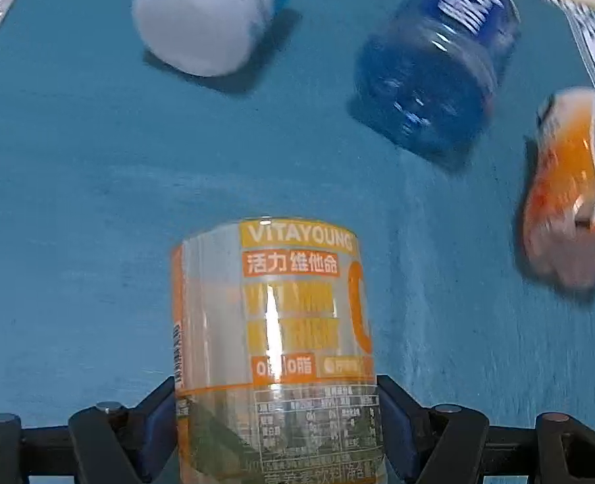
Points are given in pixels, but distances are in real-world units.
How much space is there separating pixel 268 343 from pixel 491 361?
13.5cm

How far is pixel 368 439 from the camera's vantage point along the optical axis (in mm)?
110

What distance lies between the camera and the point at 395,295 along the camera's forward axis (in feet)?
0.670

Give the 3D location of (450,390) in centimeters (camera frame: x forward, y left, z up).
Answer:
(19.2, -6.5, -6.1)

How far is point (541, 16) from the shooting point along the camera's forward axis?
0.312 meters

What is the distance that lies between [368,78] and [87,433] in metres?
0.184

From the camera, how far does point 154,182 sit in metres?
0.205

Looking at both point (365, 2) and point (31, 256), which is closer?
point (31, 256)

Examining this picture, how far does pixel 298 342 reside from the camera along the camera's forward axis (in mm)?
108

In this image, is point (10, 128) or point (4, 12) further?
point (4, 12)

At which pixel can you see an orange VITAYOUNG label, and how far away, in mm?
(274, 346), 107 mm

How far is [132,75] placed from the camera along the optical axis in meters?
0.224

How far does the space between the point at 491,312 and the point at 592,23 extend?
29.6 centimetres

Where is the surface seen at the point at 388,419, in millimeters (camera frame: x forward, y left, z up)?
(115, -23, -44)

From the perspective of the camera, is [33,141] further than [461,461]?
Yes

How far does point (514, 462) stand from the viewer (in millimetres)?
91

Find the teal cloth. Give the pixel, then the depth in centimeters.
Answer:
[60,188], 19.6 centimeters

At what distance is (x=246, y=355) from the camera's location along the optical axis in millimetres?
107

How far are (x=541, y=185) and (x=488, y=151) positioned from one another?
46 millimetres
